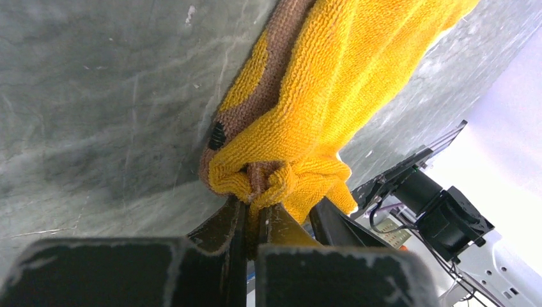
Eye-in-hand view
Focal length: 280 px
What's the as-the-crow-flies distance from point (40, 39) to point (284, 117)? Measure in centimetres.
7.8 centimeters.

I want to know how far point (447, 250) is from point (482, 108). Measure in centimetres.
37.7 centimeters.

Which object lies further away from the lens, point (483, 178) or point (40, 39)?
Point (483, 178).

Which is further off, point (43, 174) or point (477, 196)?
Point (477, 196).

